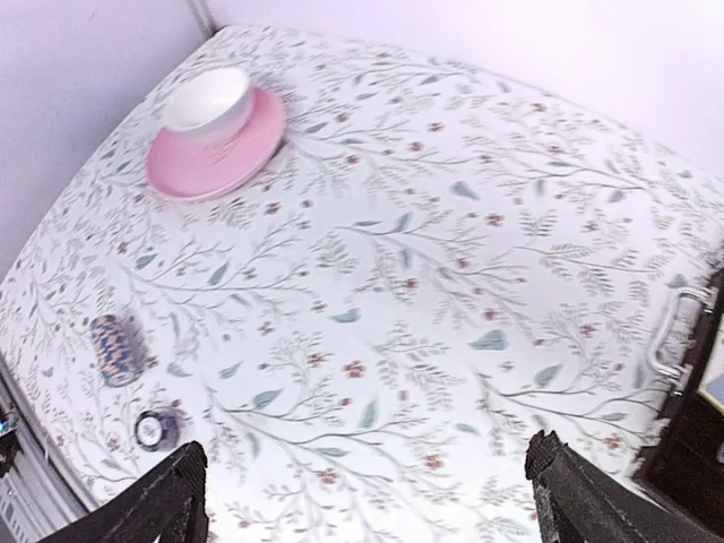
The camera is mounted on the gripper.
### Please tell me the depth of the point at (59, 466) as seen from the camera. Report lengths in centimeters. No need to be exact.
In this image, the depth of the point at (59, 466) is roughly 31 cm.

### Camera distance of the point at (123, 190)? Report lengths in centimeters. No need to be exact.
The point at (123, 190) has a depth from the camera of 47 cm.

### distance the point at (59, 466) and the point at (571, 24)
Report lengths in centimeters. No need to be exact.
The distance separating the point at (59, 466) and the point at (571, 24) is roughly 78 cm.

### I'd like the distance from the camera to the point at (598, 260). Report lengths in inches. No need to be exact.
From the lens, the point at (598, 260) is about 13 in away.

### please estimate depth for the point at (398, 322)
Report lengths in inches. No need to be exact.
The camera is separated from the point at (398, 322) by 13 in.

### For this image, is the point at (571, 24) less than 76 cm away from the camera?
Yes

